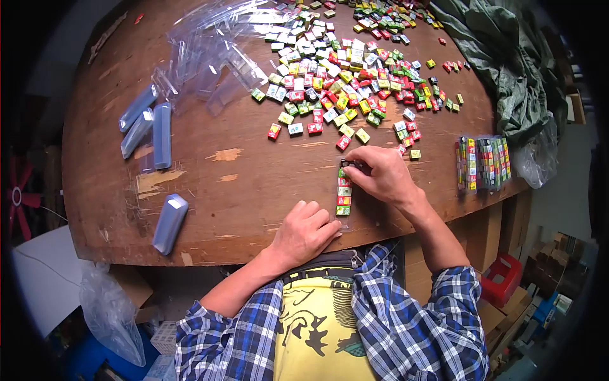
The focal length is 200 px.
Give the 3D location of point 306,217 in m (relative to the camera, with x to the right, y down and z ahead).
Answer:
(0.001, 0.040, 0.315)

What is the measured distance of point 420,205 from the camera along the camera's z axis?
0.278 meters

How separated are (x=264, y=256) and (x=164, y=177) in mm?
269

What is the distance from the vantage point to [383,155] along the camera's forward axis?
10.59 inches

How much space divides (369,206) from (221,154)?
29.8cm

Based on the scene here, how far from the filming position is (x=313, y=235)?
0.300m

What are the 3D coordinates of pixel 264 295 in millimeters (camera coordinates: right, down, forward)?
(-58, 145, 245)

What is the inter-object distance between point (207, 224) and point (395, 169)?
0.354m

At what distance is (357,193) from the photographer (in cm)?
35.4

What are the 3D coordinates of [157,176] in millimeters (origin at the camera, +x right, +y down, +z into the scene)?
(-319, -36, 332)

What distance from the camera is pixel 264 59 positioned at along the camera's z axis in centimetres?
31.9

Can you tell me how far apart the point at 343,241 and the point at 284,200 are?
14.0cm

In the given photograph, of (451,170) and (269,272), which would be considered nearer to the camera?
(269,272)

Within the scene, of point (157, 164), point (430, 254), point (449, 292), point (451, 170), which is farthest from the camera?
point (451, 170)

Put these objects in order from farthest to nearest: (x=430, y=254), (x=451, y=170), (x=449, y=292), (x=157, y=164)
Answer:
(x=451, y=170) > (x=157, y=164) > (x=430, y=254) > (x=449, y=292)

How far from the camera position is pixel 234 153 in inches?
13.39

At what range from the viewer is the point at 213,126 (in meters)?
0.331

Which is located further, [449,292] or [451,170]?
[451,170]

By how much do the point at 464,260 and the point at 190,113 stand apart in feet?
1.978

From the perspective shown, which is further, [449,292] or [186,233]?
[186,233]

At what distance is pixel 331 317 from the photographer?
0.778ft

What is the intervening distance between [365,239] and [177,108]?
478 mm

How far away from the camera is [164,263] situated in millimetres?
355
